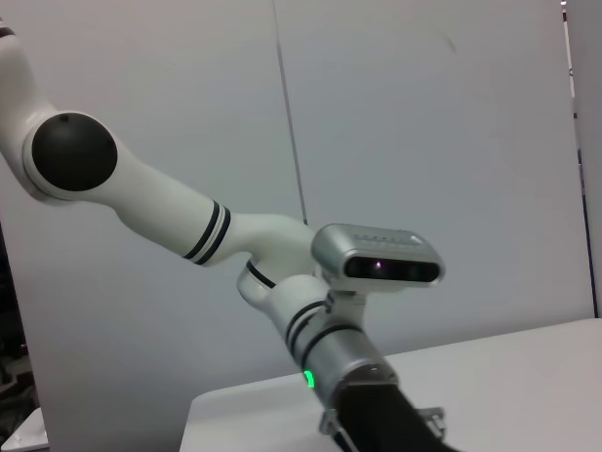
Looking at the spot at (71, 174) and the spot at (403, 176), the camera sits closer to the spot at (71, 174).
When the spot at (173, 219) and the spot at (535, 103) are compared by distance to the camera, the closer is the spot at (173, 219).
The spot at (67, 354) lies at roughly 82.7 centimeters from the camera.
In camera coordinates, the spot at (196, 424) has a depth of 76.8 centimeters.
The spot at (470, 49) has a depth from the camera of 84.1 centimeters.
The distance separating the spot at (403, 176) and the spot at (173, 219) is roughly 42.3 centimeters.
